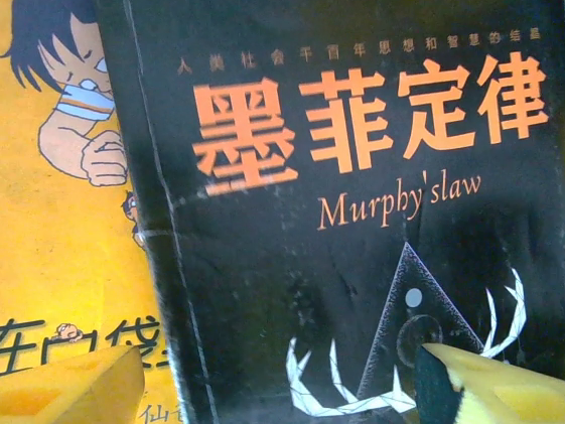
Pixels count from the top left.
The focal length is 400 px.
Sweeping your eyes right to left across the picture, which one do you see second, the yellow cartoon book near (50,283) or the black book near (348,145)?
the yellow cartoon book
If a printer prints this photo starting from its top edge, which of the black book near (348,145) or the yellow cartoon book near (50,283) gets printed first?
the black book
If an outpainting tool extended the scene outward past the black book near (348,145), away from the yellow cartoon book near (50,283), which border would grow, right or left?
right
